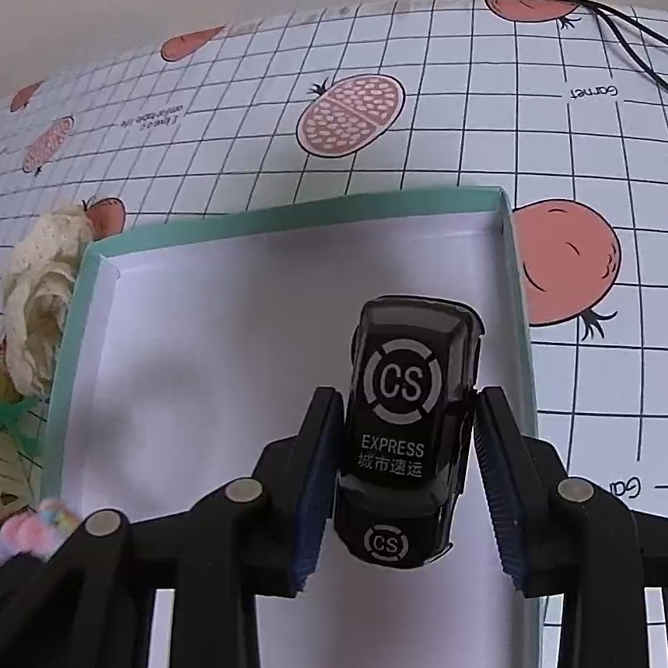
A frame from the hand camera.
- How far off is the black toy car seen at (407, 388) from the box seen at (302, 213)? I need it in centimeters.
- 13.6 cm.
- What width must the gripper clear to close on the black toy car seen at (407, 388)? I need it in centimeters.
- 3.0 cm.
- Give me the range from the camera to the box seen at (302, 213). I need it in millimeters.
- 218 mm.
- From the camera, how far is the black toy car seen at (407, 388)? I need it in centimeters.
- 10.1 cm.
